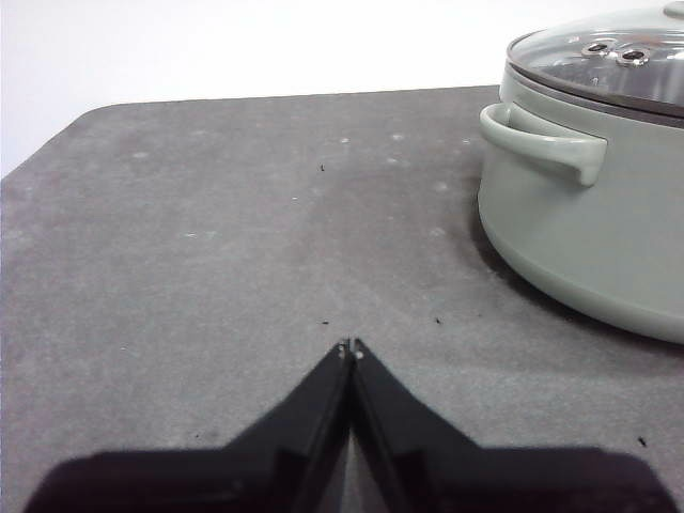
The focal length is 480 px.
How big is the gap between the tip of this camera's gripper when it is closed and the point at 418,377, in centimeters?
15.1

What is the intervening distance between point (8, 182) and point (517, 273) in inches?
20.40

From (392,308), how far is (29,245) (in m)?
0.308

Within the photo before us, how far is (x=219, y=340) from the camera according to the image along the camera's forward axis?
11.95 inches

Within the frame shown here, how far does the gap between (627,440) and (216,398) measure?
0.209m

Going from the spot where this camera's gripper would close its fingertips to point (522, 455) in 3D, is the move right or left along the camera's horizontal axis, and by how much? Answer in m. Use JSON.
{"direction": "right", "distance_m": 0.020}

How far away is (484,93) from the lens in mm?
716

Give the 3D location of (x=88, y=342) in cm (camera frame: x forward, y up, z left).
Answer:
(30.4, -5.3, 16.3)

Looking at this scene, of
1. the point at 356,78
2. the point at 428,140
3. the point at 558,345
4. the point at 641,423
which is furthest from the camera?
the point at 356,78

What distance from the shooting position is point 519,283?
1.115 feet

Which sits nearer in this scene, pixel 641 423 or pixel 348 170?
pixel 641 423

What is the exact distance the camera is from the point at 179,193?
478 millimetres

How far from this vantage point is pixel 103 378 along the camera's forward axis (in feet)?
0.916

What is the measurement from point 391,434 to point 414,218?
0.352 metres

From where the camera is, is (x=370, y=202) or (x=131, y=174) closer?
(x=370, y=202)

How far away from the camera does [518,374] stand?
272 millimetres

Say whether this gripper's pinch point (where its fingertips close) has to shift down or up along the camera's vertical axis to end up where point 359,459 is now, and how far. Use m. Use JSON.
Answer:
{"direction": "down", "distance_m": 0.021}

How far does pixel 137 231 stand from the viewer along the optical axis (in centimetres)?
41.9

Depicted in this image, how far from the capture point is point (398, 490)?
0.071 m

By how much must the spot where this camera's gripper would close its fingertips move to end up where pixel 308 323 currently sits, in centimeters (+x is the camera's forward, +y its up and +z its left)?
(18.2, -1.6, 2.7)

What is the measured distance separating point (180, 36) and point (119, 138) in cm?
18.9

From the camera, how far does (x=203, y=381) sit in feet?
0.905

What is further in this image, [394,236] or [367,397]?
[394,236]

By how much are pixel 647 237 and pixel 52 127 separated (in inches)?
32.05

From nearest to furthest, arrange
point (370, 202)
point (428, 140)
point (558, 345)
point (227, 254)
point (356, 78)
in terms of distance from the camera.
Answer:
point (558, 345) → point (227, 254) → point (370, 202) → point (428, 140) → point (356, 78)

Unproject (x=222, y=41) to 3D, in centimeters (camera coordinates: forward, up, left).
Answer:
(70.6, 31.3, 18.4)

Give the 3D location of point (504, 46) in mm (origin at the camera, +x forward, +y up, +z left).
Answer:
(745, 322, -236)
